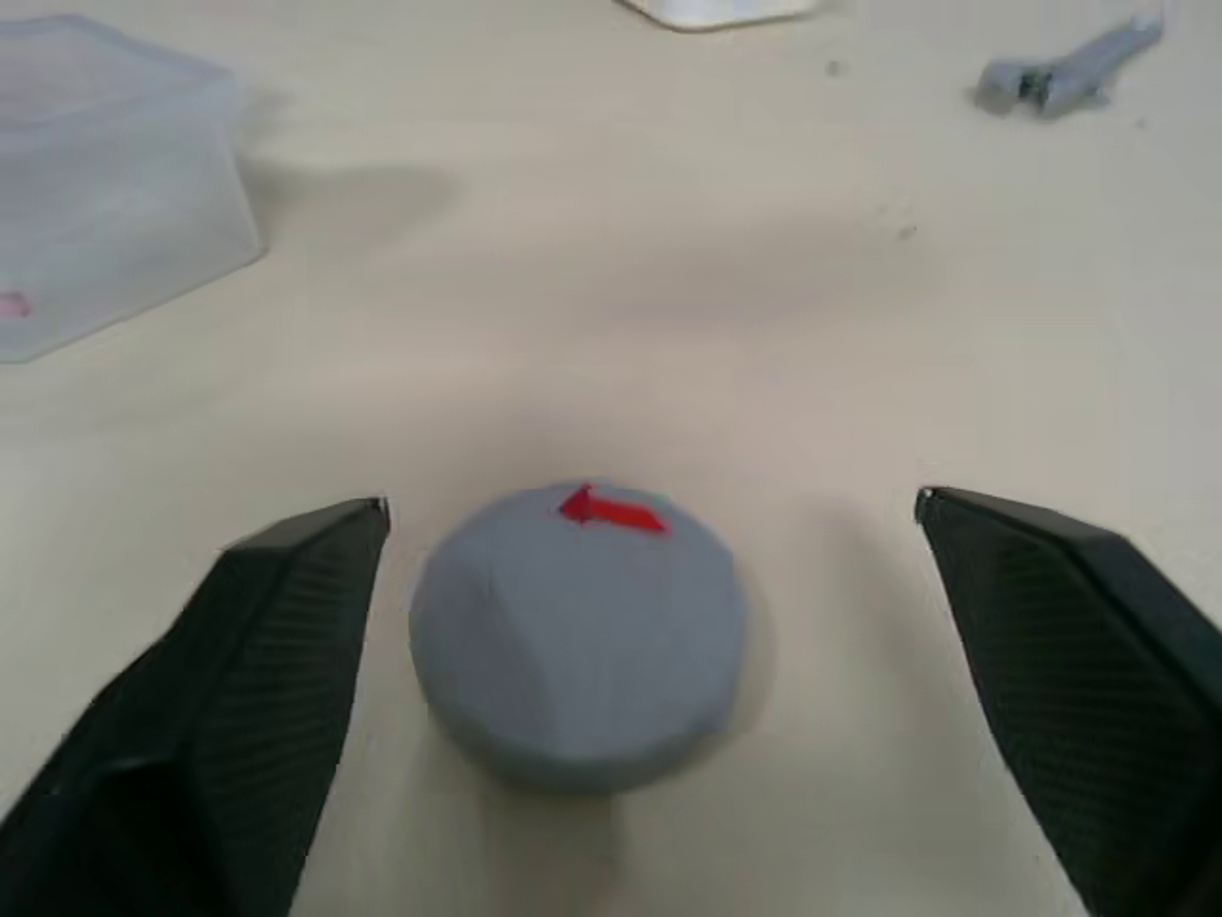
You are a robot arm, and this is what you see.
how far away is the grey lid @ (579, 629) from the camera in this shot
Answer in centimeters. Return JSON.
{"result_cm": 10.3}
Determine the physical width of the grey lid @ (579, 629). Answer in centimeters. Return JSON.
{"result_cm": 4.6}
